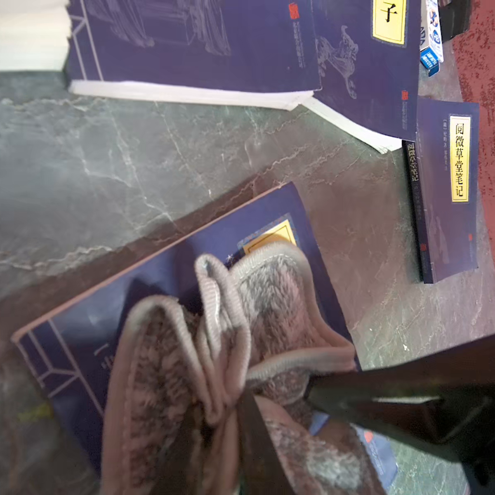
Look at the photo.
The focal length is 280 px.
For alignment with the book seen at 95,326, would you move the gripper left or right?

Left, judging by the image.

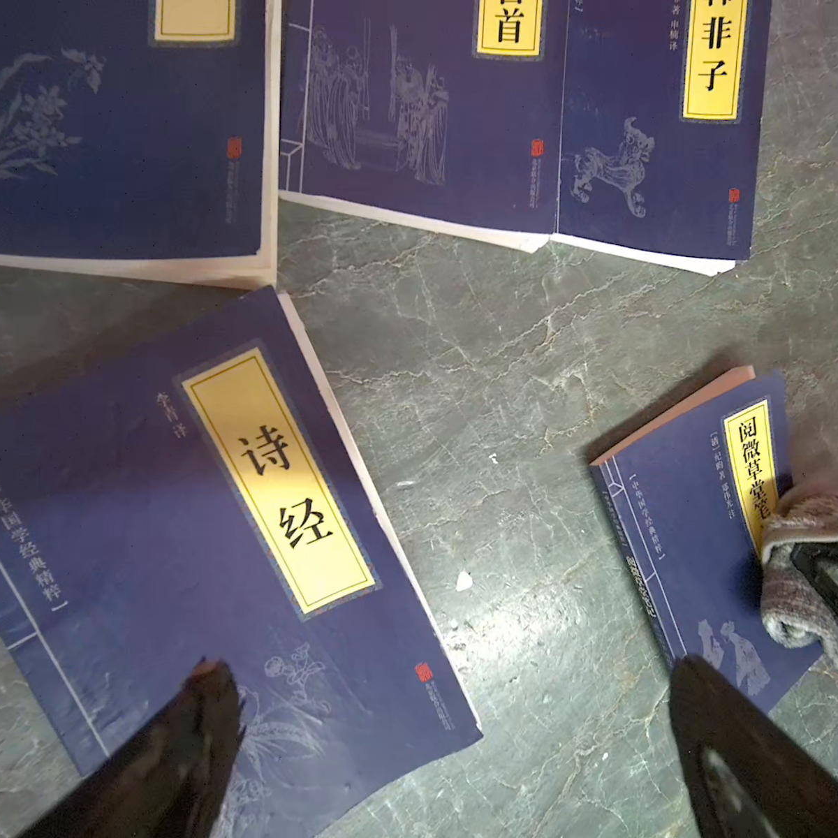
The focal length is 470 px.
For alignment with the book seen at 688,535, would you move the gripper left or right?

Right, judging by the image.

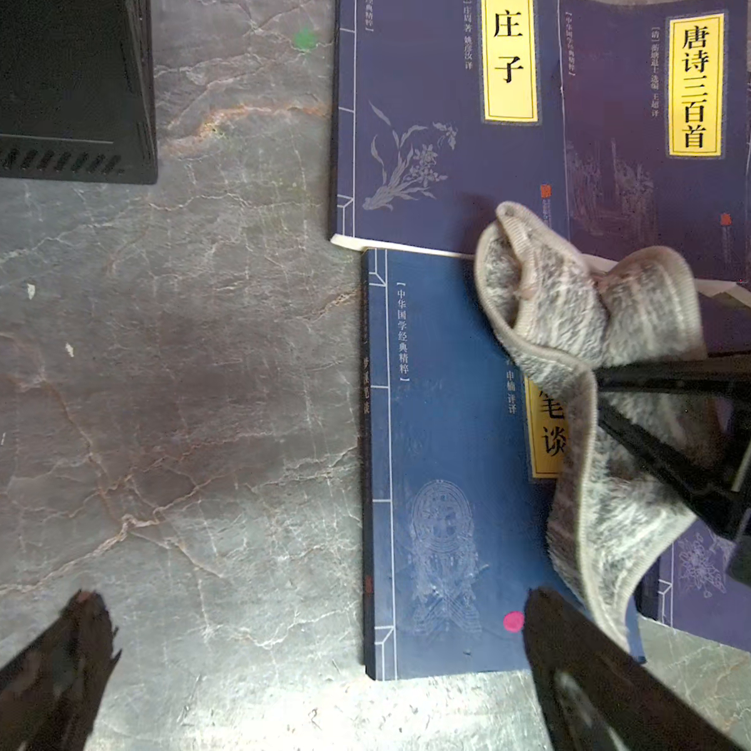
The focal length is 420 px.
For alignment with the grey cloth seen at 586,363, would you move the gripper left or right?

Right, judging by the image.

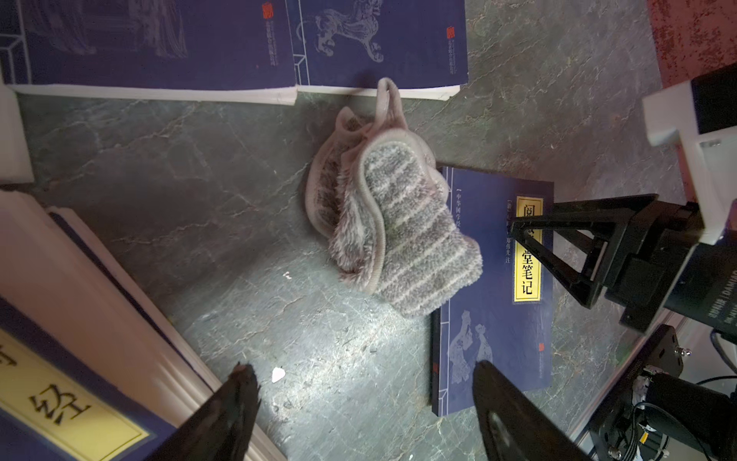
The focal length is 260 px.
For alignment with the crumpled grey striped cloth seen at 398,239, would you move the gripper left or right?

Right, judging by the image.

